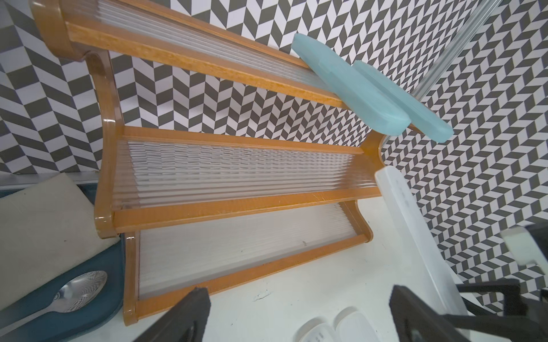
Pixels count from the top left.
lateral move to align with the spoon ... left 260 mm
the spoon along-axis offset from the jaw tips ... 94 mm
